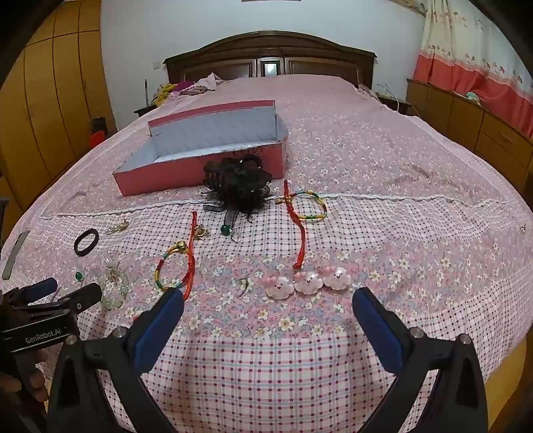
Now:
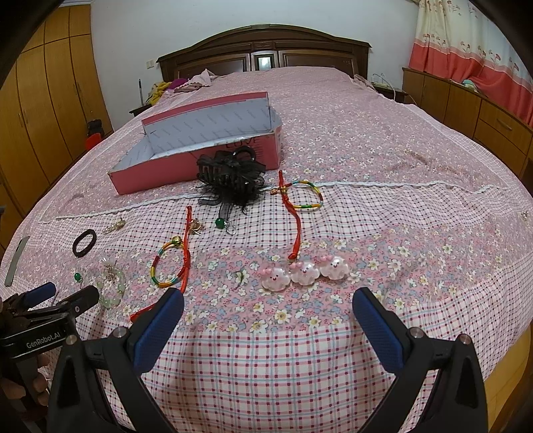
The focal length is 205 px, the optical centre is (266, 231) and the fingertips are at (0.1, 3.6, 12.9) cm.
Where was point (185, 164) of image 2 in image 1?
[191, 169]
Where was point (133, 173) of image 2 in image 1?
[138, 174]
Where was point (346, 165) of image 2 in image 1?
[350, 177]
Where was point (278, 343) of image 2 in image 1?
[281, 349]
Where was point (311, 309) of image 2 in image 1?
[313, 318]
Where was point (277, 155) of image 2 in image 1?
[283, 164]
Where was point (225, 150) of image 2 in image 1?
[232, 157]
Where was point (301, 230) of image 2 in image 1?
[305, 240]
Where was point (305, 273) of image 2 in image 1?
[309, 283]
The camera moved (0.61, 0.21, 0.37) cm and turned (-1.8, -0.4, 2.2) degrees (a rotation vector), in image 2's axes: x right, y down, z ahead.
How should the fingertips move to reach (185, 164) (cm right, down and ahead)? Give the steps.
Match in image 1: (191, 169)
Lens distortion: small
Without the rotation = (191, 169) rotated by (1.8, 0.4, -2.2) degrees = (189, 165)
Parallax in x = 189 − 185 = 4 px, too small to triangulate
Depth by eye ≈ 24.8 cm
Right of the camera ≈ -10.8 cm
Down from the camera ≈ -8.9 cm
Offset = (right, down, depth) − fingertips = (-10.8, -8.9, 24.8) − (0.1, 3.6, 12.9) = (-10.9, -12.5, 11.9) cm
Is that point where the fingertips would close? no
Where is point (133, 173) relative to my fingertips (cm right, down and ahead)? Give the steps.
Match in image 1: (138, 174)
Lens distortion: too large to triangulate
Depth by eye ≈ 24.9 cm
Right of the camera ≈ -19.8 cm
Down from the camera ≈ -8.7 cm
Offset = (right, down, depth) − fingertips = (-19.8, -8.7, 24.9) − (0.1, 3.6, 12.9) = (-19.9, -12.3, 12.0) cm
Is that point where the fingertips would close? no
